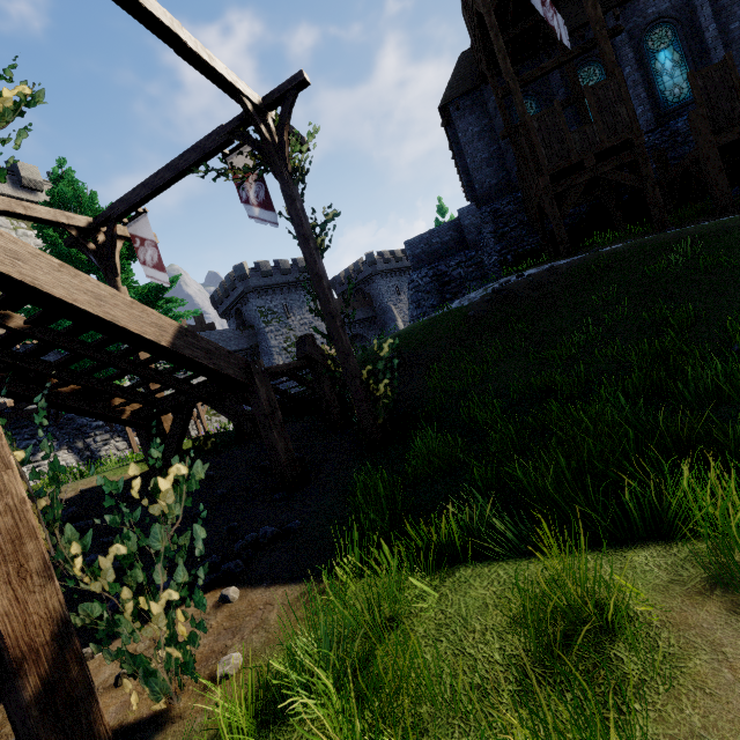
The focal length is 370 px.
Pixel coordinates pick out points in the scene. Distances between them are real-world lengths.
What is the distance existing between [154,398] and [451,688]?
7300 mm

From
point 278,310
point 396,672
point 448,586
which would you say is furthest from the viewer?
point 278,310

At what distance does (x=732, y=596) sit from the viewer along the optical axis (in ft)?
6.70

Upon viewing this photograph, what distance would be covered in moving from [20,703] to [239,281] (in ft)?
142

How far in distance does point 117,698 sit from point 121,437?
2990cm

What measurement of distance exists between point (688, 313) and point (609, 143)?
884 centimetres

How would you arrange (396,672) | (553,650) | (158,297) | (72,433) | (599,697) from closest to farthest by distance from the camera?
(599,697) → (553,650) → (396,672) → (158,297) → (72,433)

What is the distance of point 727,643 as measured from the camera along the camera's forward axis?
1812 mm

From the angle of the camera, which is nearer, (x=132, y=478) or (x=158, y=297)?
(x=132, y=478)

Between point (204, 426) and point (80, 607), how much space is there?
98.2ft

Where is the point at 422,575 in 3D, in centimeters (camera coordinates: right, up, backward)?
(44, -172, -310)

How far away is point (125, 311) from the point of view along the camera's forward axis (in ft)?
16.6

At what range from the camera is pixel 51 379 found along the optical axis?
669 cm

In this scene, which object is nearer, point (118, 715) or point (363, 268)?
point (118, 715)

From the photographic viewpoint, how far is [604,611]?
217cm

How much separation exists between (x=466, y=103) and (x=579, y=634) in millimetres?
24622

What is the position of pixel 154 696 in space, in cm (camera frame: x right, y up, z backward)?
(-155, -235, -267)

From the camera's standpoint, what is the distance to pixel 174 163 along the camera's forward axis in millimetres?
8703

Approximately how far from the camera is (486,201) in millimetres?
20594

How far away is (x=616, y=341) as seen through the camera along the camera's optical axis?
718 centimetres

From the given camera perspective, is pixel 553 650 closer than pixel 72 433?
Yes

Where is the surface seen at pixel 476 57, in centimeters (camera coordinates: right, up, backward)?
(520, 1520, -1798)

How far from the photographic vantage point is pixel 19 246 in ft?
13.5
